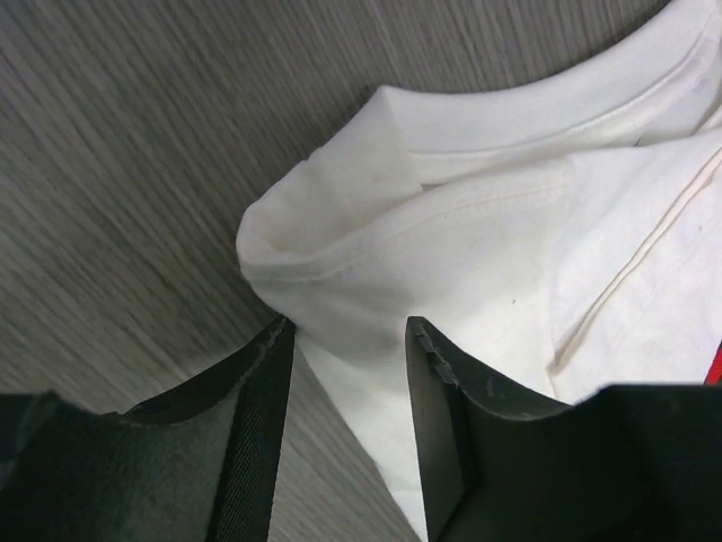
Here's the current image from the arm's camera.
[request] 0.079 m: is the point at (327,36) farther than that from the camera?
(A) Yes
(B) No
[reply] A
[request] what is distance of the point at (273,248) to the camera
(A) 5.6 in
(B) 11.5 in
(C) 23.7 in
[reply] A
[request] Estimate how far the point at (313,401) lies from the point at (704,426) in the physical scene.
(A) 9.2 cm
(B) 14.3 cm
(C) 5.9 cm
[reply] B
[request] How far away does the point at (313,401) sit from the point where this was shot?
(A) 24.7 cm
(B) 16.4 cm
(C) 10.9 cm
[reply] B
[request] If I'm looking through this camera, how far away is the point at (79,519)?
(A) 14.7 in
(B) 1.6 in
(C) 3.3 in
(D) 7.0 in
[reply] B
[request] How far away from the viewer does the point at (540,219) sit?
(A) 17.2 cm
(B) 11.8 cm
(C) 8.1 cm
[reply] A
